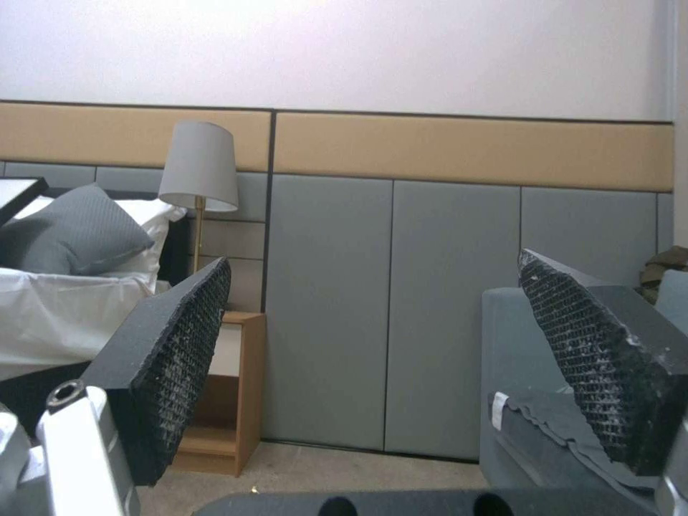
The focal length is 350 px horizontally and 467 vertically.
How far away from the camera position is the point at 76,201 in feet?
4.096

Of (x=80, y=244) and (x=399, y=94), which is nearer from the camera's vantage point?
(x=80, y=244)

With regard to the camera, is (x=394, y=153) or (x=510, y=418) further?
(x=394, y=153)

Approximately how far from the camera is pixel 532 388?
1214 mm

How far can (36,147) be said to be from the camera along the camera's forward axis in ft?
5.554

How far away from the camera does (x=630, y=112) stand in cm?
143.1

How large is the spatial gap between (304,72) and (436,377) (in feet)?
3.805

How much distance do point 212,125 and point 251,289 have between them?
0.544 m

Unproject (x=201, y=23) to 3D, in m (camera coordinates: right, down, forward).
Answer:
(-0.687, -0.850, 1.664)

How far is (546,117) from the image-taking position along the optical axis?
1468mm

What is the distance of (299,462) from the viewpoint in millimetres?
1324

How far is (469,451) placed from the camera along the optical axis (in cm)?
140.5

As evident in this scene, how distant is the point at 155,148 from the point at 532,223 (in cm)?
168.6

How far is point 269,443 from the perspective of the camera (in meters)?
1.461

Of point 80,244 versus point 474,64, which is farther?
point 474,64

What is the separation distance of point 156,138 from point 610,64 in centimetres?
200.9

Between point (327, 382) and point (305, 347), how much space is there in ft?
0.471

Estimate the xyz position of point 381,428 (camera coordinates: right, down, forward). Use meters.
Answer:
(0.150, 0.523, 1.450)

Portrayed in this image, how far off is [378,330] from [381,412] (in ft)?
0.829

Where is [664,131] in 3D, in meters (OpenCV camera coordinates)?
(1.273, -0.385, 1.390)

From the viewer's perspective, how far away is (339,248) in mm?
1502
